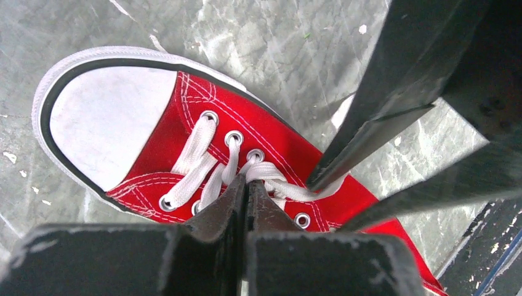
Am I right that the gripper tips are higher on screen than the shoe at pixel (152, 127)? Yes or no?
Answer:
No.
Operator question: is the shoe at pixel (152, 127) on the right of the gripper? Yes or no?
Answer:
No.
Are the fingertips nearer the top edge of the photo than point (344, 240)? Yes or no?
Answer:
Yes.
